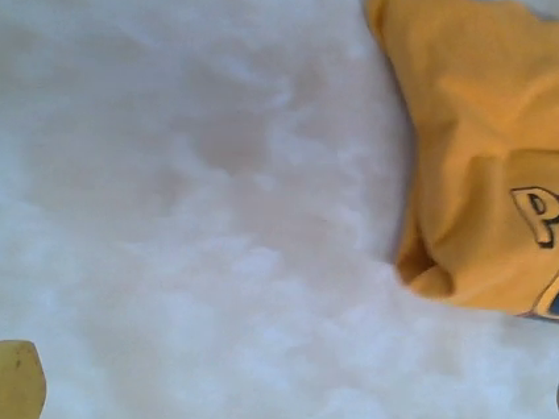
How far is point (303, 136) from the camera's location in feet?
0.876

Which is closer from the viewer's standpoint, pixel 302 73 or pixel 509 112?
pixel 509 112

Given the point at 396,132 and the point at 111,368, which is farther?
the point at 396,132

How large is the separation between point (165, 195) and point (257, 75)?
81mm

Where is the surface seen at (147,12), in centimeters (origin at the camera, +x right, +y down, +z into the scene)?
(-6.7, -10.0, 26.0)

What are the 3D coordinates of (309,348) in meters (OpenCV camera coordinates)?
(0.014, 0.063, 0.239)

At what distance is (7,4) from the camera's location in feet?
0.790

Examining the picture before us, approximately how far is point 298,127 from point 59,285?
134mm

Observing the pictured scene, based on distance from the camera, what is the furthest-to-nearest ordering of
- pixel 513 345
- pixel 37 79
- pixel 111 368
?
pixel 513 345
pixel 37 79
pixel 111 368

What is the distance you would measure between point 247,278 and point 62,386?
0.085 m

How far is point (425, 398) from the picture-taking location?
0.813 ft

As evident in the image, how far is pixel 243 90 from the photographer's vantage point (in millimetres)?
264

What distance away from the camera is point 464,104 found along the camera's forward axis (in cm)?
24.8

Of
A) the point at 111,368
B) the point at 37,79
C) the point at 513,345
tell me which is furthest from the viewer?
the point at 513,345

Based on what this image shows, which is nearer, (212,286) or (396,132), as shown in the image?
(212,286)

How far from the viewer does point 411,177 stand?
0.279m

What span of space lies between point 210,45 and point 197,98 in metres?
0.032

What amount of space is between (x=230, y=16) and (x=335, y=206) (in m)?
0.116

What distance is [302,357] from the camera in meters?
0.237

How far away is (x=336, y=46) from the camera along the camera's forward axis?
0.288m

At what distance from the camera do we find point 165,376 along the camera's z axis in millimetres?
219

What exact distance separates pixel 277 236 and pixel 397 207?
68mm

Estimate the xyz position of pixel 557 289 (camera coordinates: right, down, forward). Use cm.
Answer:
(12.7, 3.7, 23.4)
